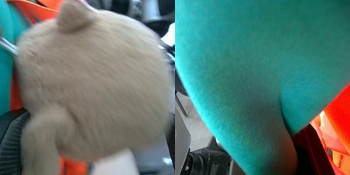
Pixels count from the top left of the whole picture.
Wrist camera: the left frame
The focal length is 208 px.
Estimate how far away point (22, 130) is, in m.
0.08
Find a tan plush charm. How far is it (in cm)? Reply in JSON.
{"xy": [93, 79], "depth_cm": 8.5}
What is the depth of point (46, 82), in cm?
8.8
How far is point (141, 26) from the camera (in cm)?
9.3
